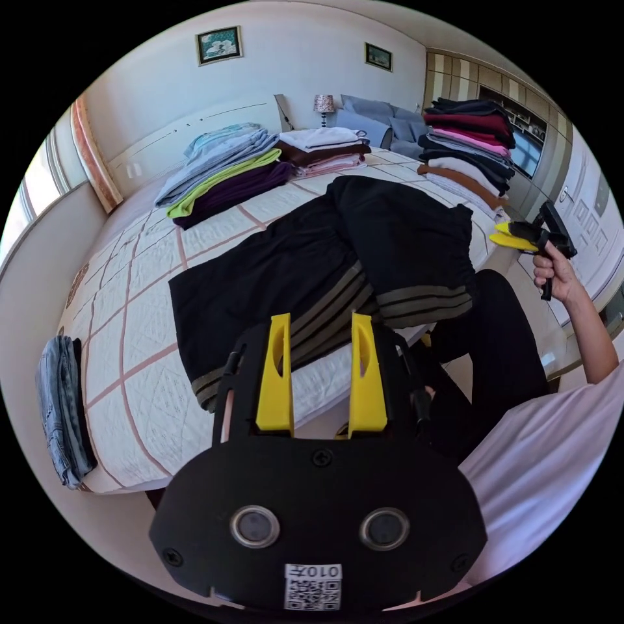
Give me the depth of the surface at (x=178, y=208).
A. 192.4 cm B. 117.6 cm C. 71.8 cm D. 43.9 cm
D. 43.9 cm
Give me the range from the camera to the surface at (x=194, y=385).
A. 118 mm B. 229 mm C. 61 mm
B. 229 mm
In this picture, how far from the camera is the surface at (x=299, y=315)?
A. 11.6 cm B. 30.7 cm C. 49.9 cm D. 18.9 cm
B. 30.7 cm
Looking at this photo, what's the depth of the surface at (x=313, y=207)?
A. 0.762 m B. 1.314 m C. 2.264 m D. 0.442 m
D. 0.442 m
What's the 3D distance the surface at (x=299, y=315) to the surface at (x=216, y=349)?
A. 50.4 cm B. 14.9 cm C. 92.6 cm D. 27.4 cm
B. 14.9 cm
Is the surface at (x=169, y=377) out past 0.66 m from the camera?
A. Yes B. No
B. No
